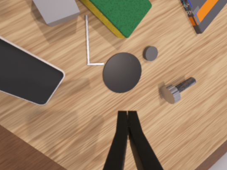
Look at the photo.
(1) How much distance separates the camera from the coaster at column 121, row 72, in meters?
Solution: 0.243 meters
(2) For this image, is the hex key at column 88, row 44 less than 0.1 meters away from the camera? Answer yes or no.
Solution: no
(3) depth of the sponge at column 114, row 3
Answer in meters.
Solution: 0.162 meters
(4) I want the depth gap: how far behind the cube at column 53, row 0 is the cap at column 150, row 53, in meters?
Solution: 0.104 meters
(5) 0.08 meters: is the phone at column 19, row 70 farther than that from the camera? Answer yes or no.
Solution: yes
(6) What's the camera depth reading for the bolt at column 172, row 91, in meters?
Solution: 0.263 meters
(7) What distance is the spot at column 190, row 43 from the camera at, in meters?
Solution: 0.283 meters
